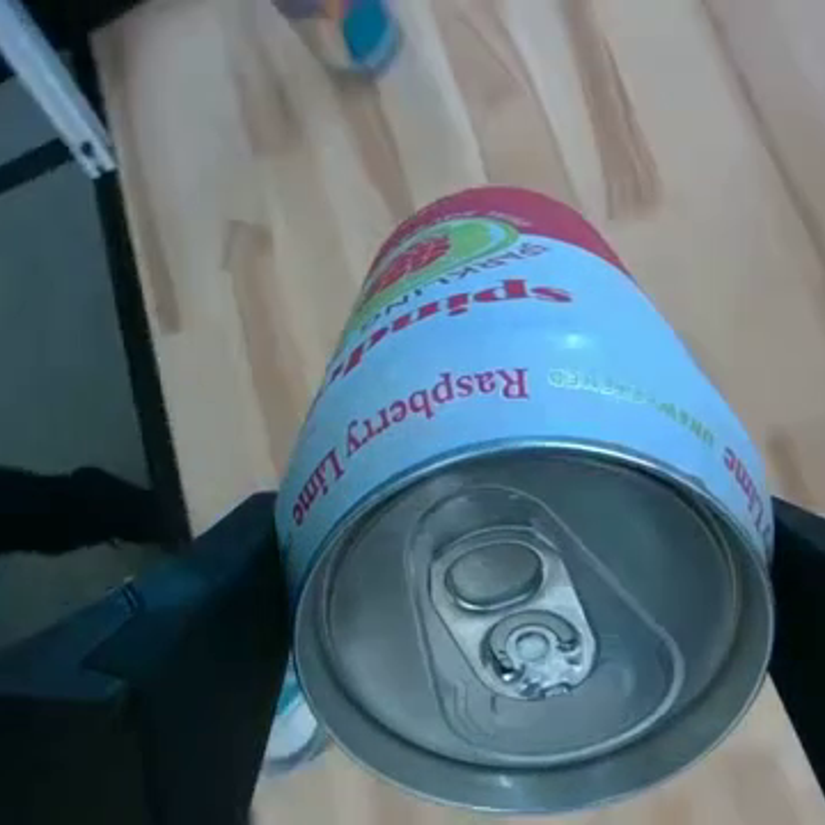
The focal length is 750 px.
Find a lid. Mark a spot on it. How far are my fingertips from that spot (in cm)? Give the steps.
Where the fingertips would meet: pixel (540, 537), depth ~ 10.9 cm
Lid: pixel (535, 629), depth ~ 9.6 cm
Ahead = object depth - fingertip depth = 9.6 - 10.9 = -1.3 cm
Right of the fingertips ~ -0.2 cm
Down from the fingertips ~ 0.9 cm
Total distance = sqrt(ahead**2 + right**2 + down**2) = sqrt((-1.3)**2 + (-0.2)**2 + 0.9**2) = 1.6 cm
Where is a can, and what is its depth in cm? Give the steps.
Location: (525, 505)
Edges: (278, 500), (768, 500)
Apparent size = 768 - 278 = 490 px
Real size ~ 6.0 cm
Depth = focal length * real size / apparent size = 750 * 6.0 / 490 = 9.2 cm
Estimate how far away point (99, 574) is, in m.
1.36
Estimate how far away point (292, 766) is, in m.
0.40
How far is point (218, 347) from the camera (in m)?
0.46
